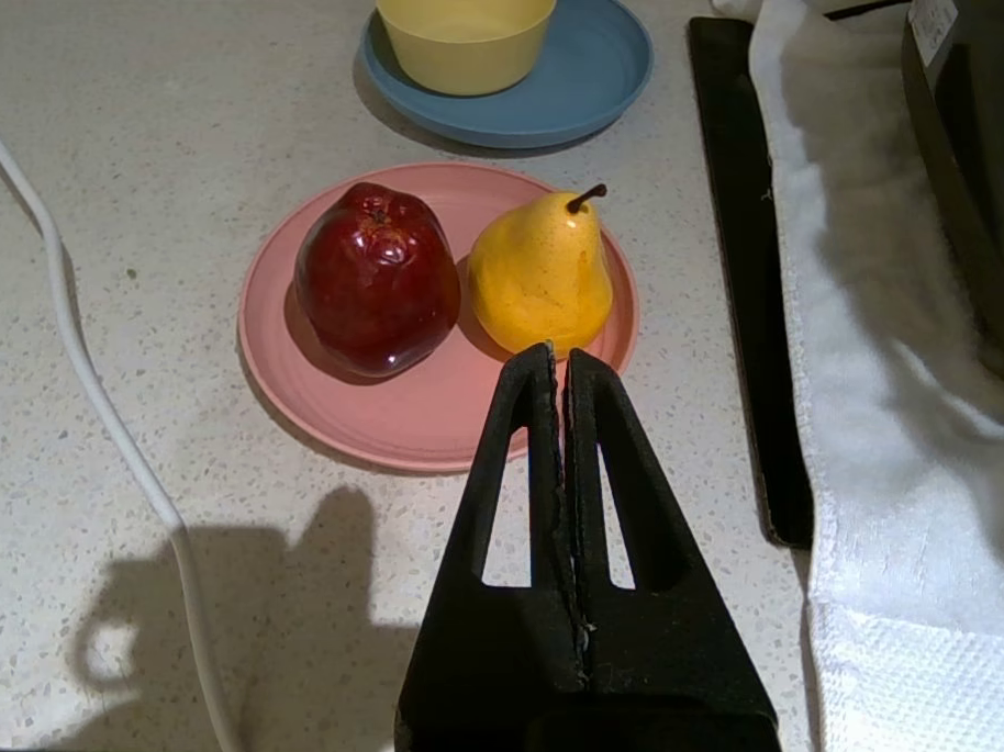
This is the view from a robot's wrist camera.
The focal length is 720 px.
Can you tell how far the red apple is from the camera?
=> 289 millimeters.
How wide does the hand have to open to take the red apple?
=> 74 millimeters.
In this picture, how far from the camera is the yellow pear?
=> 314 millimeters.
